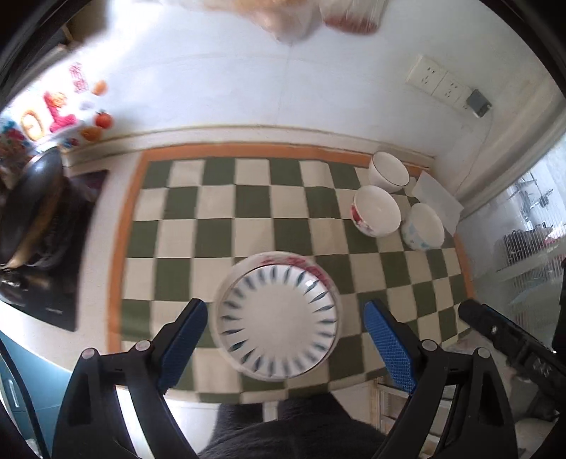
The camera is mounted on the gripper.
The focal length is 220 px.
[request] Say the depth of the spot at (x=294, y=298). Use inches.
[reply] approximately 13.3 inches
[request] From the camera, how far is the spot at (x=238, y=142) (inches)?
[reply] approximately 18.4 inches
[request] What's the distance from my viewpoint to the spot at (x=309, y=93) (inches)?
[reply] approximately 14.8 inches
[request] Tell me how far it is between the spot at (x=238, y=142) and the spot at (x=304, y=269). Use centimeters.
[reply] approximately 33.7 centimeters
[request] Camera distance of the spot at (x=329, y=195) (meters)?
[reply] approximately 0.454 meters
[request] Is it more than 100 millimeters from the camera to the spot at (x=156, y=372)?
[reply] no
